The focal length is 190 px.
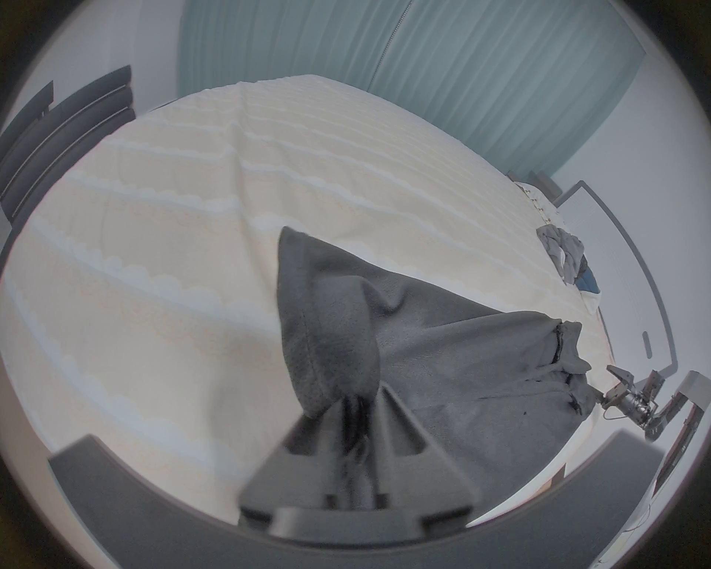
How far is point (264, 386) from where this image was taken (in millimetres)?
87

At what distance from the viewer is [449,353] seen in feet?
0.45

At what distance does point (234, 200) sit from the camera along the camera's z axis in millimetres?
135

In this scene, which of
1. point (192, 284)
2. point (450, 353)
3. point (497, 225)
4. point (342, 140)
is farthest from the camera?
point (497, 225)

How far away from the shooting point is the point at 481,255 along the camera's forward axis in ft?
0.80

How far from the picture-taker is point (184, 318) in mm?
86

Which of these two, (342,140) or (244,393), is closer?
(244,393)

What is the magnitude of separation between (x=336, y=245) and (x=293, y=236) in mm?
35

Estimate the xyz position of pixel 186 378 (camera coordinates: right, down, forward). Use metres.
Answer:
(-0.086, 0.047, 0.073)

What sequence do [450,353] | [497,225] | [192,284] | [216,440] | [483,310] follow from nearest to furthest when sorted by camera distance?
1. [216,440]
2. [192,284]
3. [450,353]
4. [483,310]
5. [497,225]

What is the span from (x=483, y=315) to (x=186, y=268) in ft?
0.84

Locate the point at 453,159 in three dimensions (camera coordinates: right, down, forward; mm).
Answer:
(314, -401, 500)

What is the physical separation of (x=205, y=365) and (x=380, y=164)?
312 millimetres

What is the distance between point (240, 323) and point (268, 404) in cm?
4.7

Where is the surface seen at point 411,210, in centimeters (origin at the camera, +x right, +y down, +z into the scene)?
(7.2, -9.4, 22.6)

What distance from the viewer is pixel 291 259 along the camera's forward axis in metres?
0.12

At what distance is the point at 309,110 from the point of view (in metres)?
0.31

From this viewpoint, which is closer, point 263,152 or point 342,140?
point 263,152

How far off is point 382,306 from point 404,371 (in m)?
0.05

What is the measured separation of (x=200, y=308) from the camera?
93mm

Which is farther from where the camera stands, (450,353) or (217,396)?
(450,353)

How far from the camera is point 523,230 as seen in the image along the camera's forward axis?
0.45 metres

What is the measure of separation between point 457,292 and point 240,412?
0.20 m
